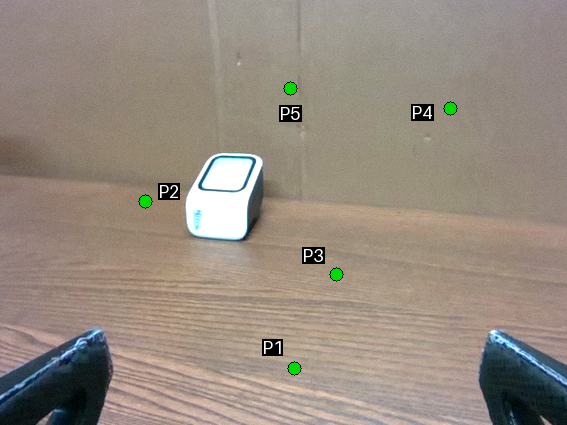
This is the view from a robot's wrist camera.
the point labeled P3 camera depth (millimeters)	455
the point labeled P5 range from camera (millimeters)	597
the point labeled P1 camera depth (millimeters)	330
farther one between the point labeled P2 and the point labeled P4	point labeled P2
